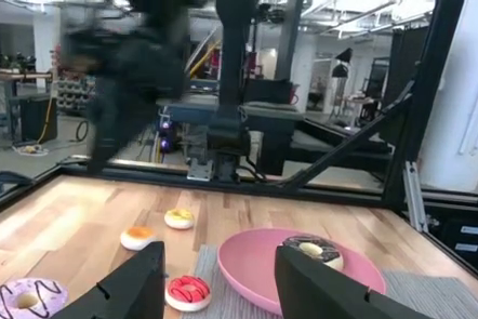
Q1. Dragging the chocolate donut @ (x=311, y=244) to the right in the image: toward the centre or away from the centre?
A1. Away from the centre

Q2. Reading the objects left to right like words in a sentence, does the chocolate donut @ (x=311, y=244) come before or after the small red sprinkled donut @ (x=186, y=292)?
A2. After

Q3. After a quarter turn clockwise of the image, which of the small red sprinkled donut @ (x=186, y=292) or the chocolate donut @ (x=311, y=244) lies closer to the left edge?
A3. The small red sprinkled donut

